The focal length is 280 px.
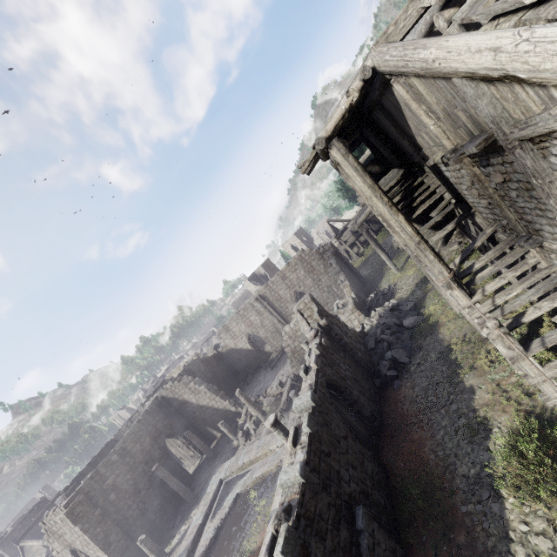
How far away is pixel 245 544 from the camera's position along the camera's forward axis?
13.3 meters

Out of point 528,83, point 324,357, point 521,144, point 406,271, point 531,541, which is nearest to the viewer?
point 528,83

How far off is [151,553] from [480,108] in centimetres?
2565

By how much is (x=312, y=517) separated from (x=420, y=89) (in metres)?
9.95

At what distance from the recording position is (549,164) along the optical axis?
459 cm

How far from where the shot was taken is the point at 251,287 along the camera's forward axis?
62.5 m

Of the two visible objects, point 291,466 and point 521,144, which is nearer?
point 521,144

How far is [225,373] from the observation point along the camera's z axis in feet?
113

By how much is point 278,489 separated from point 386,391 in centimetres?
724

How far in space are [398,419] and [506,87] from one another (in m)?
11.3

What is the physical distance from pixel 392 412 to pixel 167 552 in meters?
17.9

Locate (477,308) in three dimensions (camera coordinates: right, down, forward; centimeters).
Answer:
(526, 79, 736)

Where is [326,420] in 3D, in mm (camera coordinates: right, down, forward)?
(1566, 4614, 9031)

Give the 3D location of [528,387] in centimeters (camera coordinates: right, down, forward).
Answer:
(722, 315, 803)

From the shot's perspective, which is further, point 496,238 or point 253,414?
point 253,414

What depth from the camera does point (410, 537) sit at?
772cm

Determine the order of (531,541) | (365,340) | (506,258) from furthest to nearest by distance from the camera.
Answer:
(365,340) → (506,258) → (531,541)

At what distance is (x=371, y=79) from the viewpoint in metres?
7.11

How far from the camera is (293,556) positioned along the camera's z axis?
546cm

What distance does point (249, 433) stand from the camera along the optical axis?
21.8 meters

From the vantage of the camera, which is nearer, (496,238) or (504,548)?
(504,548)

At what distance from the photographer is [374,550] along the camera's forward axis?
6605 millimetres

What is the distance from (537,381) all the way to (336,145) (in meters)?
7.59
